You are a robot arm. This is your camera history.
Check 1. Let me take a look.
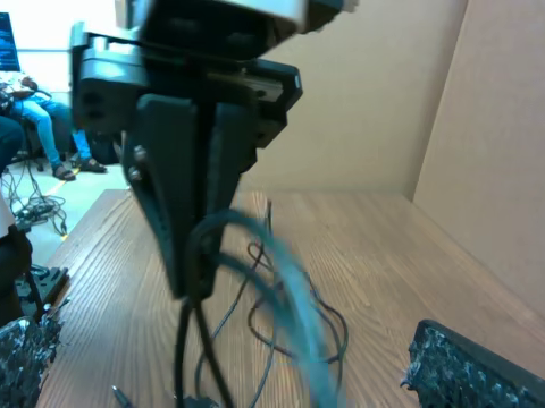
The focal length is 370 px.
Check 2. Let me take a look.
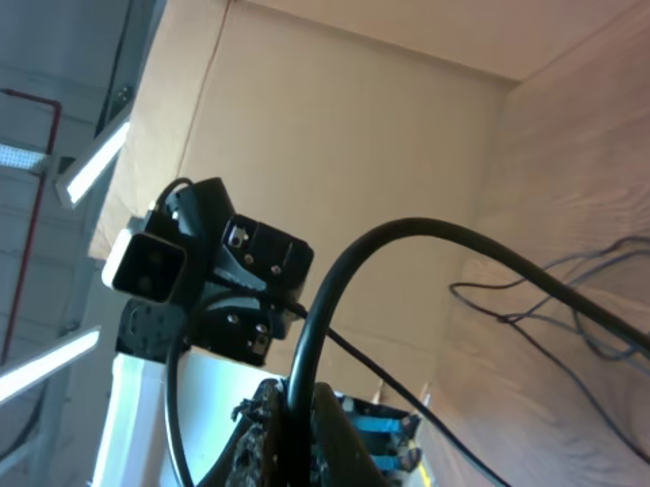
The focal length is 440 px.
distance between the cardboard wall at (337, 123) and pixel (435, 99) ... 227 millimetres
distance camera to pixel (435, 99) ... 1002 millimetres
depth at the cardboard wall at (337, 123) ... 1001 millimetres
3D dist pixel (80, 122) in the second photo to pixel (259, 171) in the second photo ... 2820 millimetres
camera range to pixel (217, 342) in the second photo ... 315 millimetres
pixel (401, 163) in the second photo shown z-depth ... 1003 millimetres
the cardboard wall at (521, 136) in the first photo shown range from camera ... 676 millimetres
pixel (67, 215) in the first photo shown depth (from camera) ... 2512 millimetres
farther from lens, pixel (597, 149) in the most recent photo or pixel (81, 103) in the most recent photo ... pixel (81, 103) in the most recent photo
